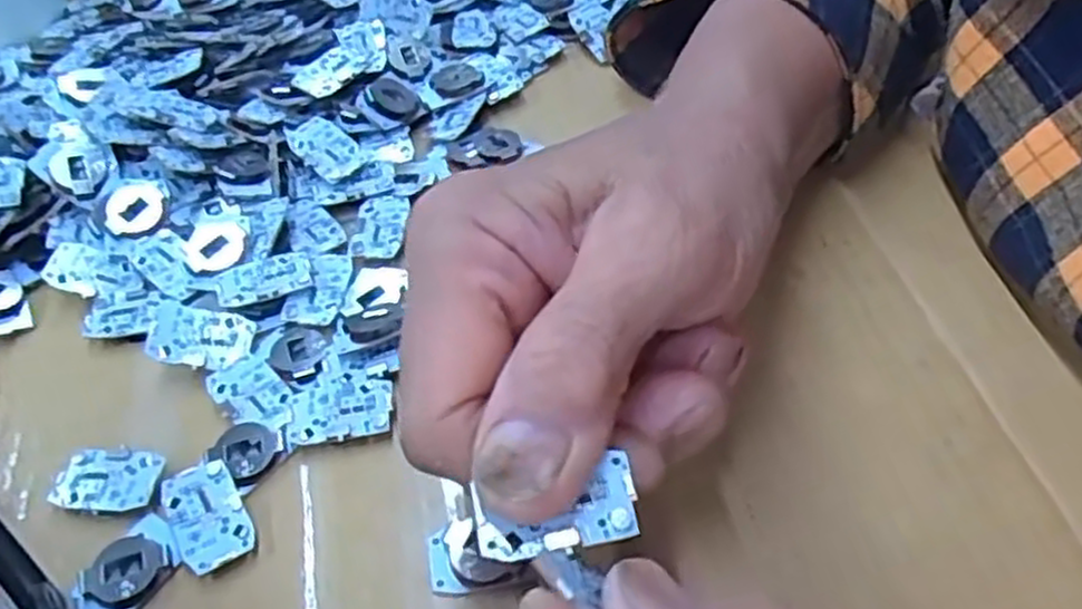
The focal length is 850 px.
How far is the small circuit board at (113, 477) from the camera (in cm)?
23.4
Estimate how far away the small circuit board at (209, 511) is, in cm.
22.3
